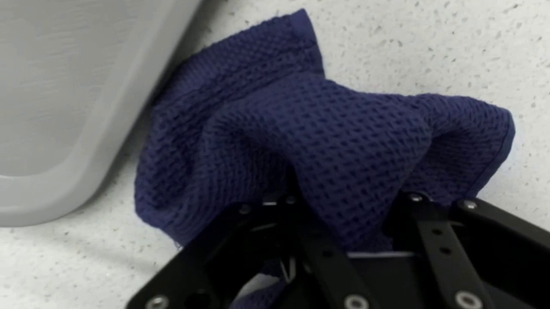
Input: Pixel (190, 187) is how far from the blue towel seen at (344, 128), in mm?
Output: Between the blue towel seen at (344, 128) and pixel (190, 187), the distance is 71 millimeters.
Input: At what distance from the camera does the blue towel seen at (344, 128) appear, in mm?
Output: The blue towel seen at (344, 128) is at a depth of 116 millimeters.
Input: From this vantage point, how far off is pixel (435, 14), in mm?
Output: From the viewpoint of this photo, pixel (435, 14) is 147 millimeters away.
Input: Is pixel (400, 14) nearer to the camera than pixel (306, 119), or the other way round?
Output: Looking at pixel (306, 119) and pixel (400, 14), what sits nearer the lens is pixel (306, 119).
